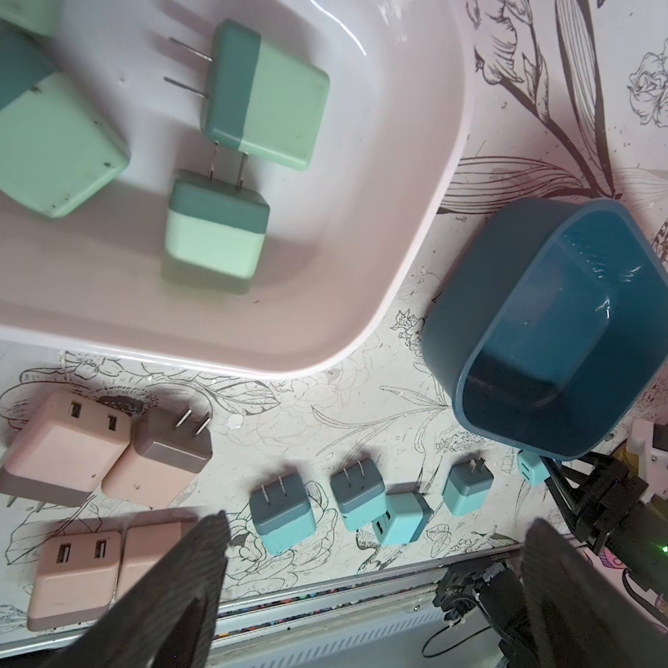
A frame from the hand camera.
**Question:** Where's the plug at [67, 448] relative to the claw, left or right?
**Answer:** Left!

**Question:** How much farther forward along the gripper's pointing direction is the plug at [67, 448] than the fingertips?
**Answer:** The plug at [67, 448]: 3.0 inches.

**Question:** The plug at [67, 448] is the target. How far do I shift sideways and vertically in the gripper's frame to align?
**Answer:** The gripper should go 6.0 inches left and 1.7 inches down.

